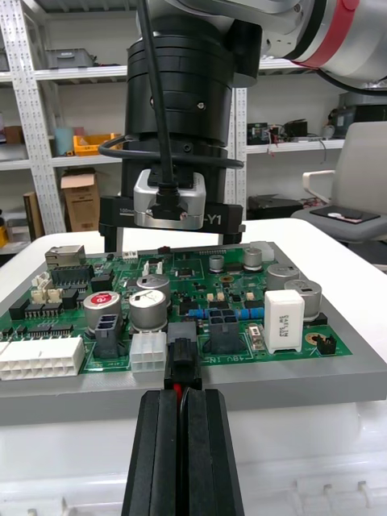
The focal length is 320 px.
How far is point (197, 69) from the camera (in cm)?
23.3
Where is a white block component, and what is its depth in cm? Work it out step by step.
Pixel: (284, 316)
Endpoints: (284, 290), (284, 349)
Size in pixels = 349 - 290 = 59 px
True size: about 2.5 cm
Distance from the camera = focal length * true size / size in pixels = 320 * 2.5 / 59 = 13.6 cm
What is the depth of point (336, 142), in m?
2.58
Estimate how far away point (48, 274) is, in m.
0.24
